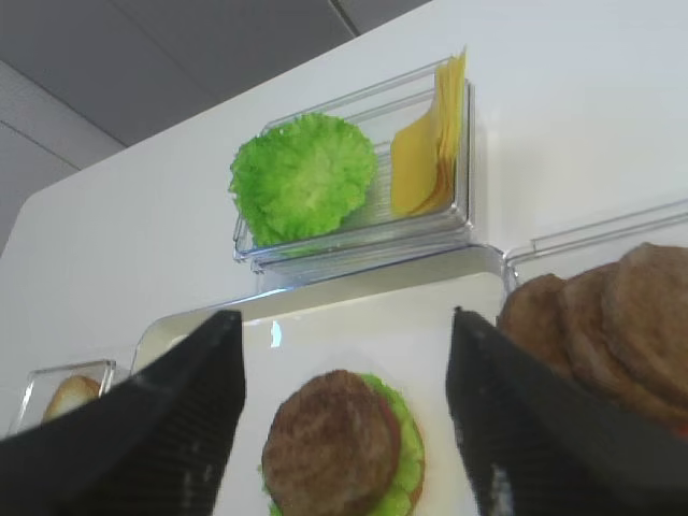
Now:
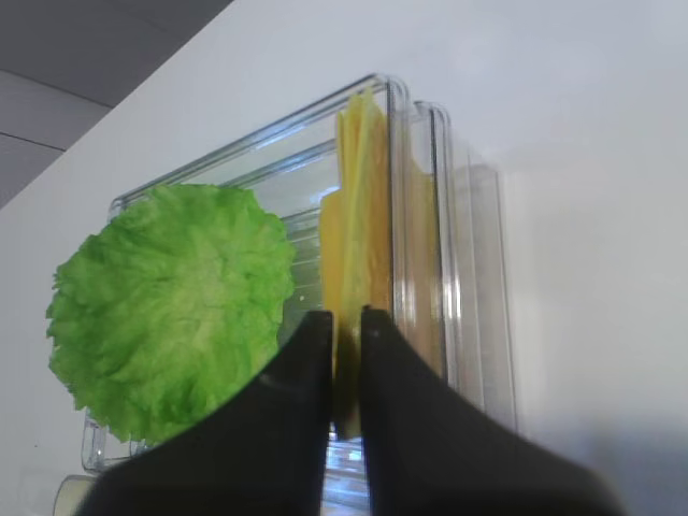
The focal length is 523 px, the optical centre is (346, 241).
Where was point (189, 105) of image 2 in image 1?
[281, 105]
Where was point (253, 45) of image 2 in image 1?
[337, 74]
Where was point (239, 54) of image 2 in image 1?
[326, 78]
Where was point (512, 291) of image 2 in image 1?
[489, 178]
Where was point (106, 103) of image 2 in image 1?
[120, 138]
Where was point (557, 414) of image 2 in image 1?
[507, 222]
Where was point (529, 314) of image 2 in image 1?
[497, 186]
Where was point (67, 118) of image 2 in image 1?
[84, 141]
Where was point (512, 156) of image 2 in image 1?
[494, 123]
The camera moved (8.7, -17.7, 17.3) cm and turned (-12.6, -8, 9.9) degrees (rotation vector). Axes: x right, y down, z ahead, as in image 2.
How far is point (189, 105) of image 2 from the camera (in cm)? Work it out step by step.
Same point in image 1: (281, 105)
Lens distortion: small
With the camera's turn undone = (281, 105) rotated by (12.6, 8, -9.9) degrees = (317, -16)
Shift in x = 317 - 189 = 128 px
Pixels from centre = 317 - 346 = -29 px
Depth = (focal length * move right - pixels from centre * move ahead) / shift = (523 * 8.7 - (-29) * 17.3) / 128 = (4550.1 - (-501.7)) / 128 = 5051.8 / 128 = 39.5 cm
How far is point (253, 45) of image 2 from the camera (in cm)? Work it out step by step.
Same point in image 1: (337, 74)
Lens distortion: small
With the camera's turn undone = (337, 74) rotated by (12.6, 8, -9.9) degrees = (371, -67)
Shift in x = 371 - 253 = 118 px
Pixels from centre = 371 - 346 = 25 px
Depth = (focal length * move right - pixels from centre * move ahead) / shift = (523 * 8.7 - 25 * 17.3) / 118 = (4550.1 - 432.5) / 118 = 4117.6 / 118 = 34.9 cm
